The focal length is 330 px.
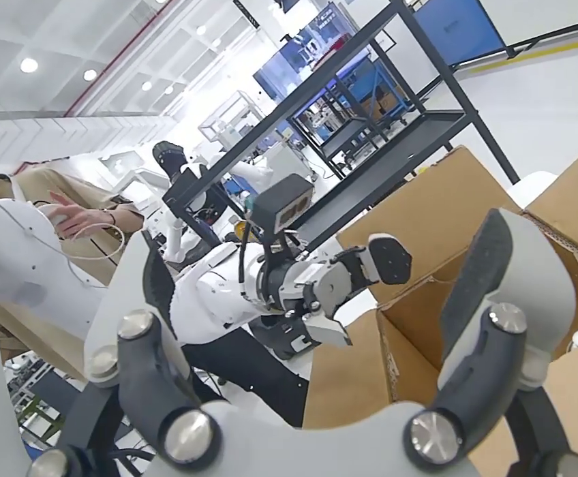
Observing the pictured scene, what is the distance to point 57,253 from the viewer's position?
52.1cm

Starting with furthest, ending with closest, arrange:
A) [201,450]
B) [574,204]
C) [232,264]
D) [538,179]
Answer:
[538,179] → [232,264] → [574,204] → [201,450]

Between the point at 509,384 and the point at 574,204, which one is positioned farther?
the point at 574,204

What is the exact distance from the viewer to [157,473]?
0.208 ft

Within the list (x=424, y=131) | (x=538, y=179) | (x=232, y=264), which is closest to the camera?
(x=232, y=264)

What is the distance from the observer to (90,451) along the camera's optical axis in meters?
0.077

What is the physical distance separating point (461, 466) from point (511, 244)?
0.047 meters

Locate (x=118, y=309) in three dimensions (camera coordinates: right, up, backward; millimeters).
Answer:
(-45, -19, -96)

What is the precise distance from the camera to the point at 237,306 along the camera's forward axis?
43.3 centimetres

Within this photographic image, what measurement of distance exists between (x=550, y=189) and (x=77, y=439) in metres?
0.450

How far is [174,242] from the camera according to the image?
1795 millimetres

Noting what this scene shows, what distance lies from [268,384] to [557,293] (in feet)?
3.629

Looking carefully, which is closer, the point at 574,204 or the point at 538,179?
the point at 574,204

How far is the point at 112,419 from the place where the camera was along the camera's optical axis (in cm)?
8.4

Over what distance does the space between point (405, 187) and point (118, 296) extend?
1.364 ft

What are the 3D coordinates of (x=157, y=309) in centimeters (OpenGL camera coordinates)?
(-3.5, -1.9, -9.5)

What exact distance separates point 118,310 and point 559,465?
109mm

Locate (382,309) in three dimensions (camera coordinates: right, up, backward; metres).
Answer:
(0.129, -0.103, -0.466)

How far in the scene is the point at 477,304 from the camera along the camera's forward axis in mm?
78

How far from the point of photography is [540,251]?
74 millimetres

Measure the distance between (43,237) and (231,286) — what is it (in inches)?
11.50

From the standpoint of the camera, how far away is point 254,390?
42.89 inches

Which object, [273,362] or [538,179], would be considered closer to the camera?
[538,179]
